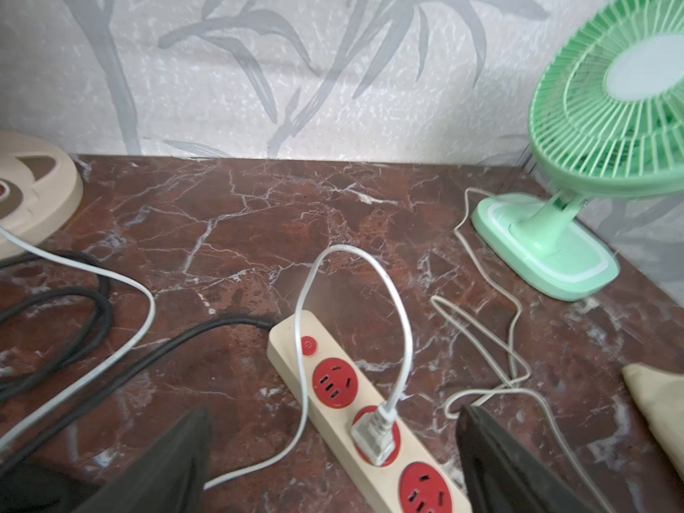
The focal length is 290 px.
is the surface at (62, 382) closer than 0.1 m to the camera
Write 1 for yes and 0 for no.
0
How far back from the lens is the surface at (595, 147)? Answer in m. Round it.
~0.32 m
